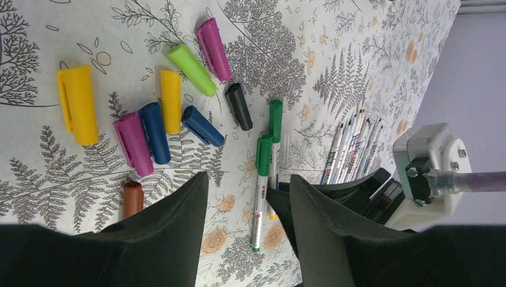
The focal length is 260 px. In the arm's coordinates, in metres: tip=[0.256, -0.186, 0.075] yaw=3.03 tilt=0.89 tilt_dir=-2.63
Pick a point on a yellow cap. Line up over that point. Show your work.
Yellow cap: at (169, 77)
Going straight down, the gripper lands at: (186, 145)
Offset right in the picture ~ -0.012 m
Offset up in the picture ~ 0.053 m
Picture right, in the arm's axes = (cos(yaw), sin(yaw)) = (cos(3.03), sin(3.03)) = (-0.994, 0.111)
Picture up, in the arm's axes = (-sin(yaw), cos(yaw)) = (-0.111, -0.994)
Move = offset right * picture right + offset up * picture up = -0.012 * (-0.994, 0.111) + 0.053 * (-0.111, -0.994) = (0.006, -0.054) m
Target = tip + move = (0.256, -0.186) + (0.006, -0.054) = (0.262, -0.240) m
Length of the move = sqrt(0.006**2 + (-0.054)**2) = 0.054 m
Lined up to begin with (within 0.02 m)? 0.054 >= 0.02, so no
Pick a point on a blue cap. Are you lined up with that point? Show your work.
Blue cap: at (150, 113)
Going straight down, the gripper lands at: (186, 145)
Offset right in the picture ~ -0.028 m
Offset up in the picture ~ 0.033 m
Picture right, in the arm's axes = (cos(yaw), sin(yaw)) = (cos(3.03), sin(3.03)) = (-0.994, 0.111)
Picture up, in the arm's axes = (-sin(yaw), cos(yaw)) = (-0.111, -0.994)
Move = offset right * picture right + offset up * picture up = -0.028 * (-0.994, 0.111) + 0.033 * (-0.111, -0.994) = (0.024, -0.036) m
Target = tip + move = (0.256, -0.186) + (0.024, -0.036) = (0.280, -0.222) m
Length of the move = sqrt(0.024**2 + (-0.036)**2) = 0.043 m
Lined up (within 0.02 m)? 0.043 >= 0.02, so no
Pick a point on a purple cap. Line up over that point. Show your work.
Purple cap: at (207, 32)
Going straight down, the gripper lands at: (186, 145)
Offset right in the picture ~ 0.018 m
Offset up in the picture ~ 0.079 m
Picture right, in the arm's axes = (cos(yaw), sin(yaw)) = (cos(3.03), sin(3.03)) = (-0.994, 0.111)
Picture up, in the arm's axes = (-sin(yaw), cos(yaw)) = (-0.111, -0.994)
Move = offset right * picture right + offset up * picture up = 0.018 * (-0.994, 0.111) + 0.079 * (-0.111, -0.994) = (-0.027, -0.077) m
Target = tip + move = (0.256, -0.186) + (-0.027, -0.077) = (0.229, -0.263) m
Length of the move = sqrt((-0.027)**2 + (-0.077)**2) = 0.082 m
Lined up to begin with (within 0.02 m)? 0.082 >= 0.02, so no
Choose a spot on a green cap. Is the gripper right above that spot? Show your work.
Green cap: at (264, 143)
Going straight down, the gripper lands at: (186, 145)
Offset right in the picture ~ 0.080 m
Offset up in the picture ~ -0.018 m
Picture right, in the arm's axes = (cos(yaw), sin(yaw)) = (cos(3.03), sin(3.03)) = (-0.994, 0.111)
Picture up, in the arm's axes = (-sin(yaw), cos(yaw)) = (-0.111, -0.994)
Move = offset right * picture right + offset up * picture up = 0.080 * (-0.994, 0.111) + (-0.018) * (-0.111, -0.994) = (-0.078, 0.027) m
Target = tip + move = (0.256, -0.186) + (-0.078, 0.027) = (0.178, -0.159) m
Length of the move = sqrt((-0.078)**2 + 0.027**2) = 0.083 m
Lined up (within 0.02 m)? 0.083 >= 0.02, so no
